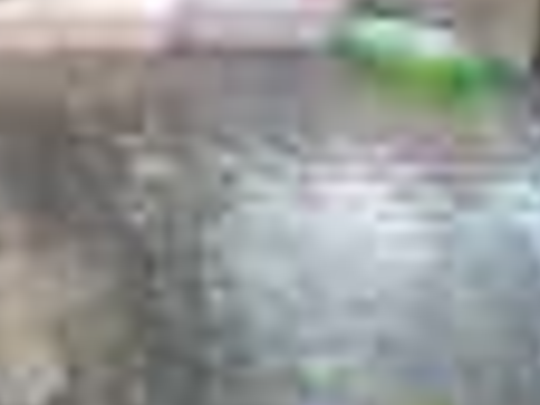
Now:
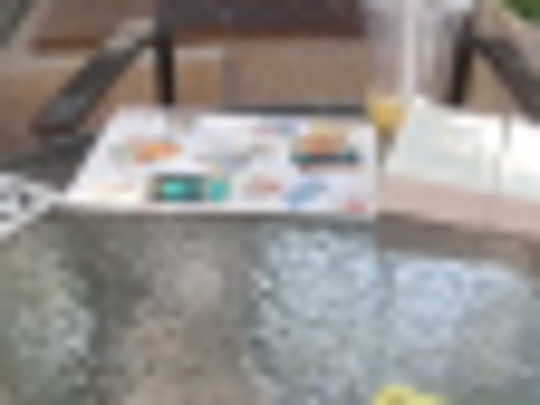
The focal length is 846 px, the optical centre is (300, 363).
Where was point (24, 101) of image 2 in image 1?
out of view
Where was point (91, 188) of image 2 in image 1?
out of view
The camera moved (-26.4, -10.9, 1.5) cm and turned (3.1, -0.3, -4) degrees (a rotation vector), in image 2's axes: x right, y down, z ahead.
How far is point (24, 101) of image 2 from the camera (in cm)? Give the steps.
Same point in image 1: out of view, so can't triangulate
Depth by eye ≈ 205.5 cm
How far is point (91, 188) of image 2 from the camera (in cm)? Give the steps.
Same point in image 1: out of view, so can't triangulate
Depth by eye ≈ 56.1 cm
